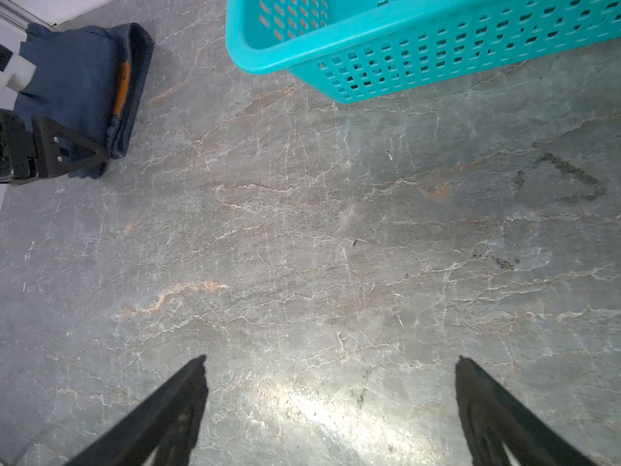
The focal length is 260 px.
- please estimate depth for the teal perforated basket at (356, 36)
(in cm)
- I'd estimate 12.4 centimetres.
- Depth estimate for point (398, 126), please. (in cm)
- Approximately 21.3 centimetres.
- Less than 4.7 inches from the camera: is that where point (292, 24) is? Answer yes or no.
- No
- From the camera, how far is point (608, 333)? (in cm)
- I'd say 14.4 centimetres.
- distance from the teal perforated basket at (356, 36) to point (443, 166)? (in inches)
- They're about 4.5 inches apart.
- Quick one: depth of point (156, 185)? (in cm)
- Somewhere near 34.0 centimetres.
